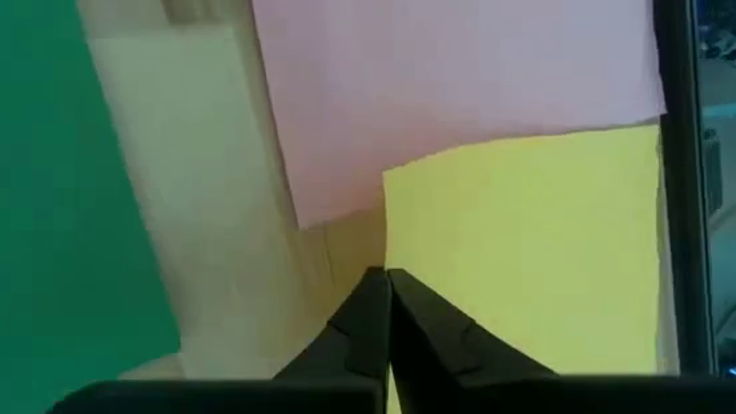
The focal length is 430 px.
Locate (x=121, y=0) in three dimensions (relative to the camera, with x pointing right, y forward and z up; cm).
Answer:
(-6.6, 11.4, 5.6)

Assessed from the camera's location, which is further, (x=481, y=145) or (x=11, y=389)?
(x=481, y=145)

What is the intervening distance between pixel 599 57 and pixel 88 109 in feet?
0.895

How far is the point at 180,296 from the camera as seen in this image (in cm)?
12.4

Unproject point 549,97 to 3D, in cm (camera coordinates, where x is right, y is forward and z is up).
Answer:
(9.7, 23.7, 5.8)

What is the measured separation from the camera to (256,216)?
138 mm

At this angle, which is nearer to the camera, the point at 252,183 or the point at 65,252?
the point at 65,252

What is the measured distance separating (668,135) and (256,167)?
32.3 cm

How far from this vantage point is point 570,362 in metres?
0.255

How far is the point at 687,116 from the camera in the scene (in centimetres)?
32.1

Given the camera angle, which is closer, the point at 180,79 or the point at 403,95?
the point at 180,79

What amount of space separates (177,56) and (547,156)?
190mm

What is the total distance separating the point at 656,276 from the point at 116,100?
35.9cm

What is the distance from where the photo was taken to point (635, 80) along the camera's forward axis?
29.8 centimetres

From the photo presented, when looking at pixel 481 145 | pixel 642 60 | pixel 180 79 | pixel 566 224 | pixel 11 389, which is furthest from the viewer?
pixel 642 60

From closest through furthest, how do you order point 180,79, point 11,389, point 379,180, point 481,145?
point 11,389 < point 180,79 < point 379,180 < point 481,145

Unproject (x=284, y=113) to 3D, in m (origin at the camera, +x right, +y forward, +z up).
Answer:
(-0.028, 0.143, 0.031)

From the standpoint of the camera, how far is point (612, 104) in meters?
0.280

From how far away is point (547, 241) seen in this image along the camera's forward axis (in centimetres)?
23.8

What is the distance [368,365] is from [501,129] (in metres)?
0.175

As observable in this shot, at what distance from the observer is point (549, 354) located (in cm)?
24.1

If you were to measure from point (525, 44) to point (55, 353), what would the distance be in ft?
0.756

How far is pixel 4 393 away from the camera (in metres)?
0.098
